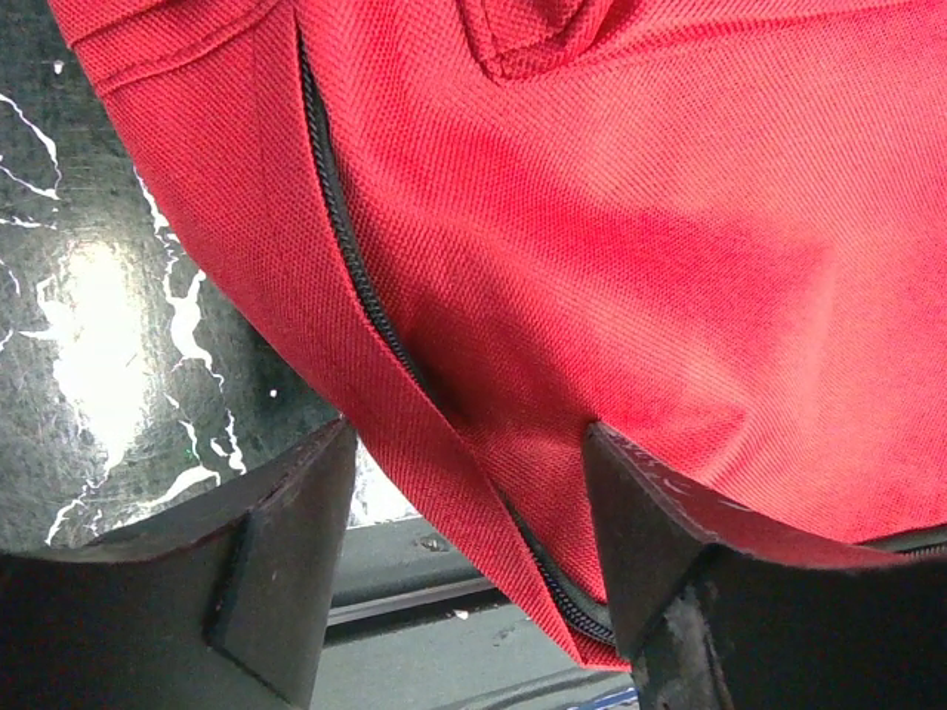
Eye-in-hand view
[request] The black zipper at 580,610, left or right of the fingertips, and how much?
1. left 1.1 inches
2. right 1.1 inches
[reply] 2
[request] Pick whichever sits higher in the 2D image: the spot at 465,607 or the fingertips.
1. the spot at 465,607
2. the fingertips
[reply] 2
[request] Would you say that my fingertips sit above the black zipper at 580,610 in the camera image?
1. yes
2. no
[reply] 1
